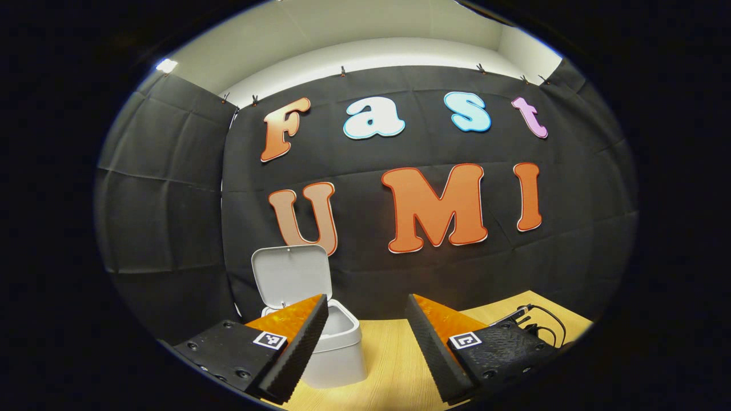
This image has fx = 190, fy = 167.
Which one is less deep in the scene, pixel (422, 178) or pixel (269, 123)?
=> pixel (422, 178)
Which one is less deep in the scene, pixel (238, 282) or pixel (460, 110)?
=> pixel (460, 110)
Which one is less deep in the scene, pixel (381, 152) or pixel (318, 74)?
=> pixel (381, 152)
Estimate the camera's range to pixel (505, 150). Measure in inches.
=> 20.1
